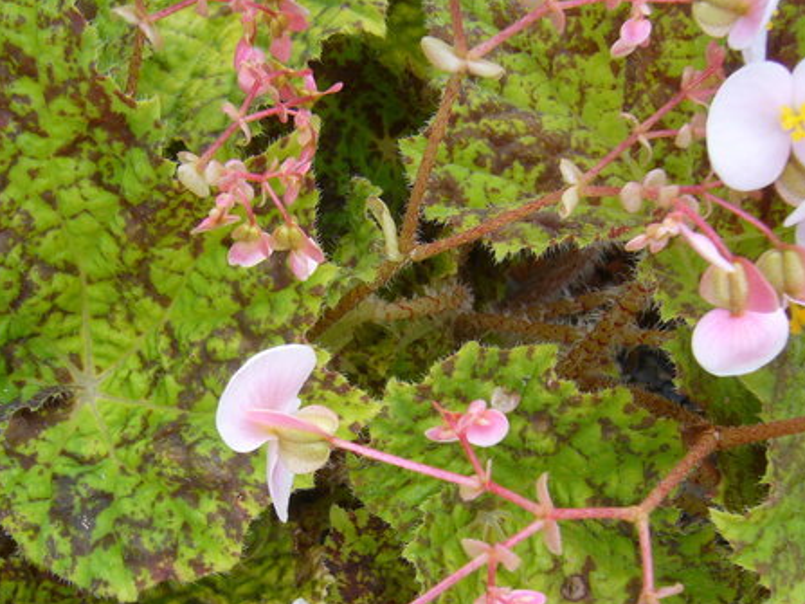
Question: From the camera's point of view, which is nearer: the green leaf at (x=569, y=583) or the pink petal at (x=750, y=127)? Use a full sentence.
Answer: The green leaf at (x=569, y=583) and the pink petal at (x=750, y=127) differ in depth, and the closer of them is the pink petal.

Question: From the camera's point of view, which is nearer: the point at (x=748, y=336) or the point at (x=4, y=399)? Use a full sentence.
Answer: The point at (x=748, y=336) and the point at (x=4, y=399) differ in depth, and the closer of them is the point at (x=748, y=336).

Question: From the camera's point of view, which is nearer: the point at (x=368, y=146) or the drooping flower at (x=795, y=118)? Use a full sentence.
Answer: The point at (x=368, y=146) and the drooping flower at (x=795, y=118) differ in depth, and the closer of them is the drooping flower at (x=795, y=118).

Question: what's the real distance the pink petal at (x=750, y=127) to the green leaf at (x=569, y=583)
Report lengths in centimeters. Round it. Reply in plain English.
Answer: Straight-line distance, the pink petal at (x=750, y=127) to the green leaf at (x=569, y=583): 9 centimeters.

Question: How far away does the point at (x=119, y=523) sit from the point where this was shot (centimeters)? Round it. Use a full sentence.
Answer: The camera sees the point at (x=119, y=523) at a depth of 31 centimeters.

